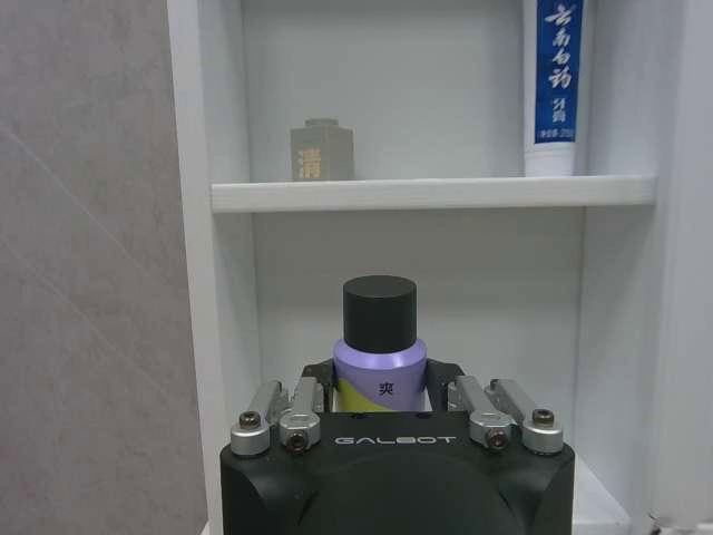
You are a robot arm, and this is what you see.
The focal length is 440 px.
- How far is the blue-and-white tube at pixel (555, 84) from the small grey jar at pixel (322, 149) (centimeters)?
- 16.2cm
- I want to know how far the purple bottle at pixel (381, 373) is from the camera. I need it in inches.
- 7.2in
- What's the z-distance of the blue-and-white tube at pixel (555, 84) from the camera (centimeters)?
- 28.9cm
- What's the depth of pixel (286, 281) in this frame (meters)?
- 0.362m
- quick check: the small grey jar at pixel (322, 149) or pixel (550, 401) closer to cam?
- the small grey jar at pixel (322, 149)
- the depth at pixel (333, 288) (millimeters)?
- 363mm
